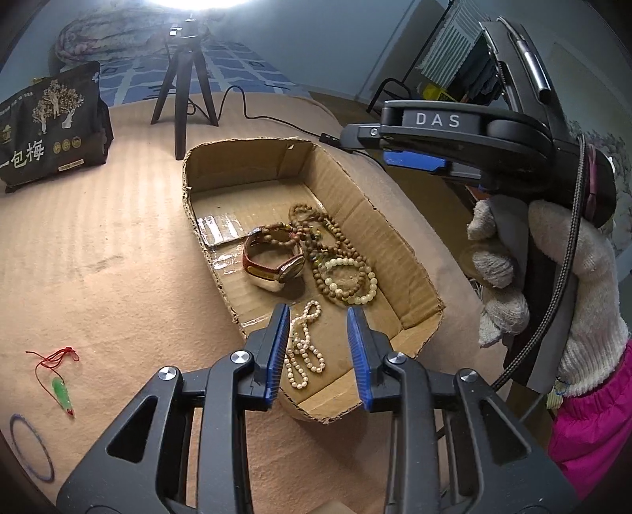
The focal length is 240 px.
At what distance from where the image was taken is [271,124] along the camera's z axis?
415 millimetres

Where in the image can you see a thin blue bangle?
(32,447)

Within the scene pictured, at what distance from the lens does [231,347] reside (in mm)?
180

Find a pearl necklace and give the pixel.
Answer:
(304, 348)

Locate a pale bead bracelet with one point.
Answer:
(352,280)

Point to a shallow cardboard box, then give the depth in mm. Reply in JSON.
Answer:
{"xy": [399, 256], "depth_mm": 243}

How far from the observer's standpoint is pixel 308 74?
4.874 ft

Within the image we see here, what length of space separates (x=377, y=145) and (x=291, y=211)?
0.146 metres

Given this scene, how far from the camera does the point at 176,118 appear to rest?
25.7cm

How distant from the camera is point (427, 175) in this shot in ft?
4.586

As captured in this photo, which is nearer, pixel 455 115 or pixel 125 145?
pixel 455 115

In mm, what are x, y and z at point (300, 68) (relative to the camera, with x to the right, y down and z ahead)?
(-119, -1317, 1405)

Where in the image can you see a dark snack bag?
(51, 126)

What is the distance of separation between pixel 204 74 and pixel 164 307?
32.6 centimetres

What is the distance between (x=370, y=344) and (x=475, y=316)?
1.095ft

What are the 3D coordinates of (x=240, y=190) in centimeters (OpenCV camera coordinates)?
(-9.1, -7.0, 27.3)

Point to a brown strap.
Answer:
(277, 264)

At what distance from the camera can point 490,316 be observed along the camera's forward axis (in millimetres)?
110

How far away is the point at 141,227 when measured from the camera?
0.670 feet

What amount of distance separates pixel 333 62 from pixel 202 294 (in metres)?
1.948

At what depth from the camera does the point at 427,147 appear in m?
0.104

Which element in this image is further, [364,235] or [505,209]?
[364,235]

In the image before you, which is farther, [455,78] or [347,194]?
[455,78]
